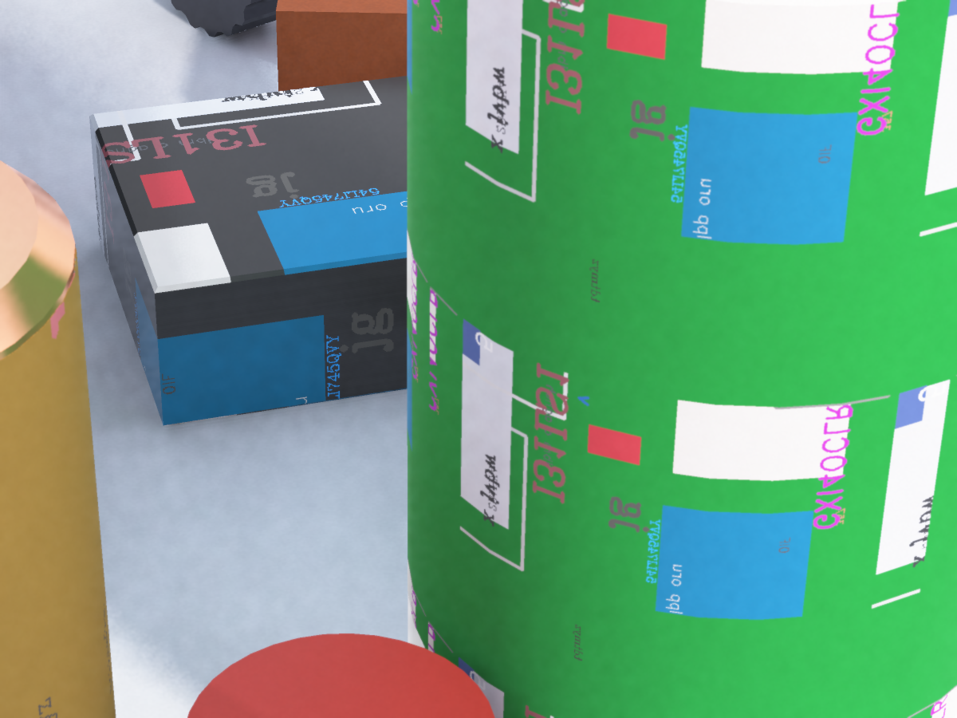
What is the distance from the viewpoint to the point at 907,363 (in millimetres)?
302

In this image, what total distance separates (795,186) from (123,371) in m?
0.233

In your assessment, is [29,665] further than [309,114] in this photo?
No

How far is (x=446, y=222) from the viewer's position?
31.4cm

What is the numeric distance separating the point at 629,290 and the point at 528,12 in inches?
1.40

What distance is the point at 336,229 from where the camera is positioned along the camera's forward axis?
47.6cm

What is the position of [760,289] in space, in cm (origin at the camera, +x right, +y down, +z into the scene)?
(3.3, -0.8, 29.2)

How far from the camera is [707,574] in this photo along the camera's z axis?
1.035 feet

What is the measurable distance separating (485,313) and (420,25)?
0.037 m

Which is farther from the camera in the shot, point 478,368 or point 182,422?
point 182,422

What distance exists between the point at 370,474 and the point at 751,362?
0.572 feet

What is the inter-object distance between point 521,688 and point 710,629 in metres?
0.032

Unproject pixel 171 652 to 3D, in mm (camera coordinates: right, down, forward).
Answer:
(-52, 49, 419)

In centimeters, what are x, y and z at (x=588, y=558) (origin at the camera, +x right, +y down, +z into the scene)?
(1.4, 2.6, 32.0)

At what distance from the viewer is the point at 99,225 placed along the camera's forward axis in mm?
527

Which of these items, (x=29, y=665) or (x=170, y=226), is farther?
(x=170, y=226)

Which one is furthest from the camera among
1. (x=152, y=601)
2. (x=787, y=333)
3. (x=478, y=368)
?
(x=152, y=601)

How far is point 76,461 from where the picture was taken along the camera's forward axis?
303 mm

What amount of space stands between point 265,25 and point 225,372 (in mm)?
174

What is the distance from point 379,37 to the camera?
0.540m

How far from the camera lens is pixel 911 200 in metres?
0.289

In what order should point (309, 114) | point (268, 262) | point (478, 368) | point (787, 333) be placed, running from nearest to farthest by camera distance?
point (787, 333) → point (478, 368) → point (268, 262) → point (309, 114)

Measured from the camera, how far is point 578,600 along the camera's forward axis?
0.324 metres
